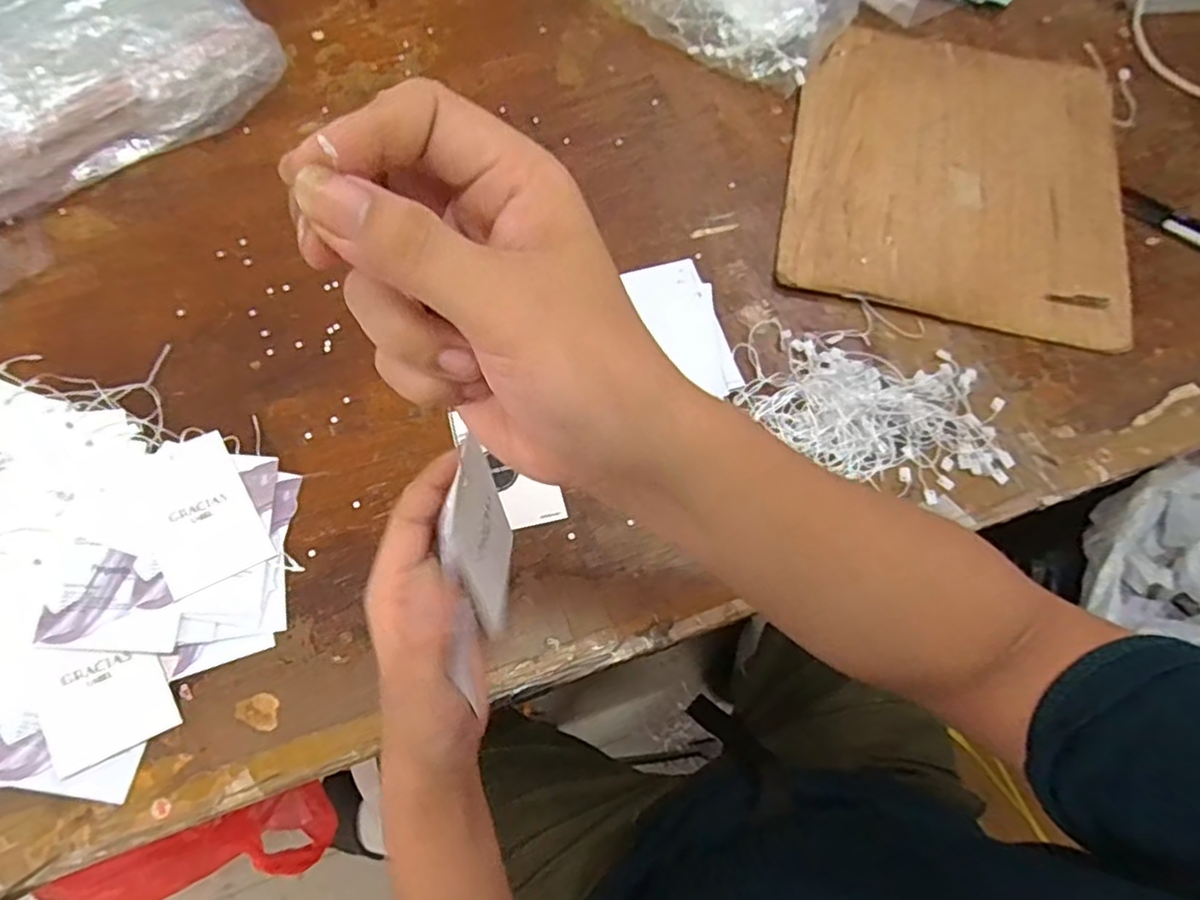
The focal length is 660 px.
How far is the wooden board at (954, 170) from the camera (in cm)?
51.7
